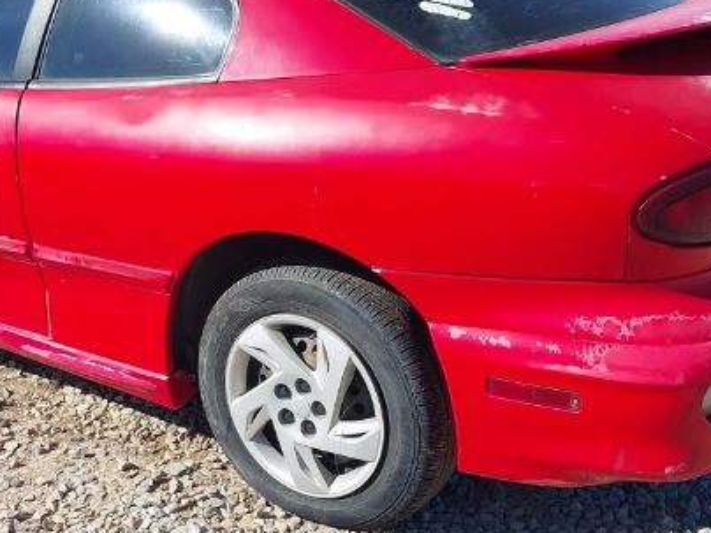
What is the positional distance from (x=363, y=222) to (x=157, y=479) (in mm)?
1096

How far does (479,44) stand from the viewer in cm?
278

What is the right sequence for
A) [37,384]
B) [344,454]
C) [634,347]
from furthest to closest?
[37,384]
[344,454]
[634,347]

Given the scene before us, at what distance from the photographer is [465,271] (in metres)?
2.55

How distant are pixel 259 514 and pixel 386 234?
932 mm

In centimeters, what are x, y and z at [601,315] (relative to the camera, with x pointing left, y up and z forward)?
(-52, -11, 246)

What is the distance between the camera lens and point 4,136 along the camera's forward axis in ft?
10.4

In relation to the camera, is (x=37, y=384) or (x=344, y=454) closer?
(x=344, y=454)

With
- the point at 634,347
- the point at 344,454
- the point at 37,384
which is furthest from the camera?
the point at 37,384

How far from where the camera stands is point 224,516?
305 centimetres

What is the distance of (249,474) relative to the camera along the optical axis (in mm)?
3078

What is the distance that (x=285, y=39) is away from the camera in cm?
283

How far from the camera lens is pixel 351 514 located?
290cm

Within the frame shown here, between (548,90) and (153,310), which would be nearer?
(548,90)

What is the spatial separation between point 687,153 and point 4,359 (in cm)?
256

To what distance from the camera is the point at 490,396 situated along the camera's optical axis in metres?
2.59

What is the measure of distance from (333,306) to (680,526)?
110 cm

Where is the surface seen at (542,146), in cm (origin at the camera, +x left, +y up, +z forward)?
(-39, 25, 245)

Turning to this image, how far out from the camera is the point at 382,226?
2610 mm

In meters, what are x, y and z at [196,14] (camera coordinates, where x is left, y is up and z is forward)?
(0.42, 0.66, 3.00)

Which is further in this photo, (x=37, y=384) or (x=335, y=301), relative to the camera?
(x=37, y=384)

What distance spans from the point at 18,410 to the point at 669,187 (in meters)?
2.21

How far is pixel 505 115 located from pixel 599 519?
1.18 metres
